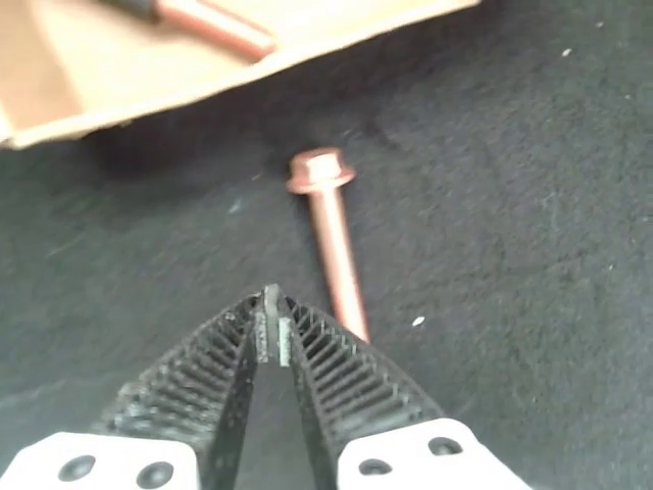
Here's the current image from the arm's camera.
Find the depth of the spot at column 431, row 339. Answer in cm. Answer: Approximately 15.2 centimetres.
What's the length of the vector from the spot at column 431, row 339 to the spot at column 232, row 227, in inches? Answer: 2.9 inches or so.
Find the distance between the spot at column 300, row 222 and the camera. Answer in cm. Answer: It's about 14.1 centimetres away.
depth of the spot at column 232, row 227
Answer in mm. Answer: Roughly 141 millimetres.
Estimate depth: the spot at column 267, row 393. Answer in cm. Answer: About 15.8 centimetres.
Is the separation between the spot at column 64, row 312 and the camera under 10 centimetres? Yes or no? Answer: No.
